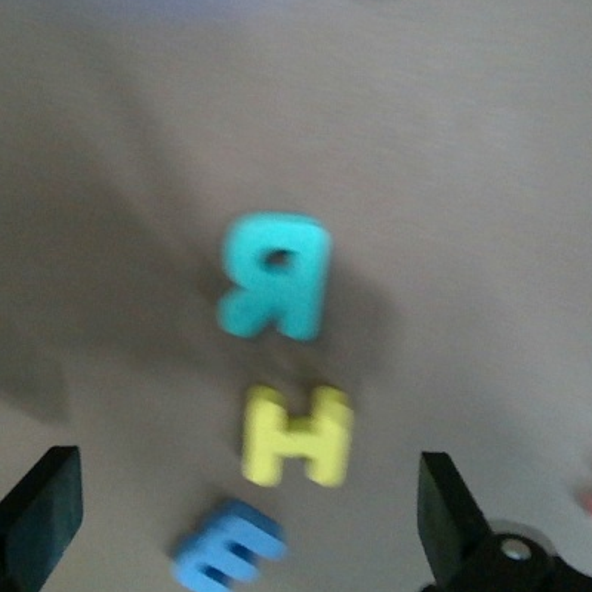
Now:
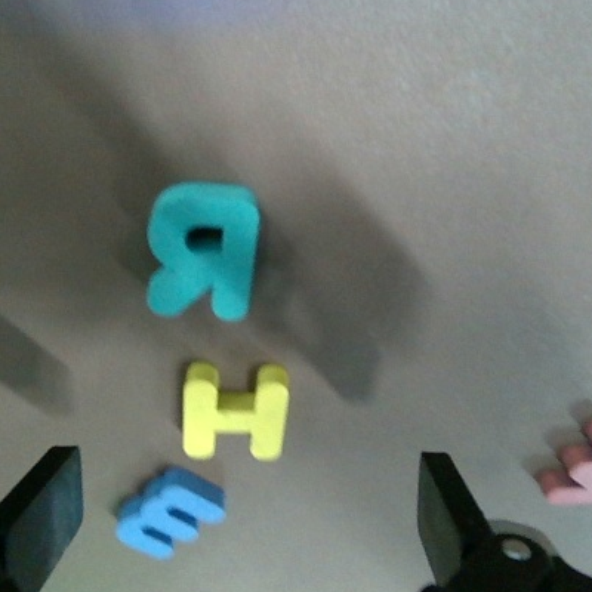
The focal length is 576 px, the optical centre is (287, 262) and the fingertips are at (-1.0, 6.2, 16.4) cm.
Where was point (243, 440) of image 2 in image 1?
[304, 464]
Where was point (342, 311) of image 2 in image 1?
[399, 334]
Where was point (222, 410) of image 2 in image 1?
[285, 432]
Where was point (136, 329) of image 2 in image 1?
[201, 355]
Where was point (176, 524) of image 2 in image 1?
[234, 561]
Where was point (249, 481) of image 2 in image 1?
[309, 514]
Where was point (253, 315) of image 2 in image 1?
[317, 339]
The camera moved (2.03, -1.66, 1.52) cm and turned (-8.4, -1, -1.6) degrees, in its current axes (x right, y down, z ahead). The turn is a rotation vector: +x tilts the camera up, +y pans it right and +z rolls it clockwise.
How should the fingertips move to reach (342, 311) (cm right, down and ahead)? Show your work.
Same point in image 1: (399, 334)
Lens distortion: small
With the camera's turn undone = (399, 334) rotated by (8.4, 1, 1.6) degrees = (408, 253)
Shift in x = 408 - 342 = 66 px
Pixels from centre = 408 - 287 = 121 px
Depth = (focal length * move right - pixels from centre * move ahead) / shift = (576 * 2.03 - 121 * 1.52) / 66 = (1169.28 - 183.92) / 66 = 985.36 / 66 = 14.9 cm
Right of the camera = (x - centre x) * depth / focal length = (342 - 287) * 14.9 / 576 = 1.4 cm
Down from the camera = (y - centre y) * depth / focal length = (311 - 262) * 14.9 / 576 = 1.3 cm
Offset = (right, down, depth) - fingertips = (1.4, 1.3, 14.9) - (-1.0, 6.2, 16.4) = (2.4, -4.9, -1.5) cm
Would closing now pinch that exact spot? no
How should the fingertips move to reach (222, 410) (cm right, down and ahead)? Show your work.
Same point in image 1: (285, 432)
Lens distortion: small
With the camera's turn undone = (285, 432) rotated by (8.4, 1, 1.6) degrees = (292, 343)
Shift in x = 292 - 222 = 70 px
Pixels from centre = 292 - 287 = 5 px
Depth = (focal length * move right - pixels from centre * move ahead) / shift = (576 * 2.03 - 5 * 1.52) / 70 = (1169.28 - 7.6) / 70 = 1161.68 / 70 = 16.6 cm
Right of the camera = (x - centre x) * depth / focal length = (222 - 287) * 16.6 / 576 = -1.9 cm
Down from the camera = (y - centre y) * depth / focal length = (410 - 262) * 16.6 / 576 = 4.3 cm
Offset = (right, down, depth) - fingertips = (-1.9, 4.3, 16.6) - (-1.0, 6.2, 16.4) = (-0.9, -1.9, 0.2) cm
Would closing now pinch that exact spot? no
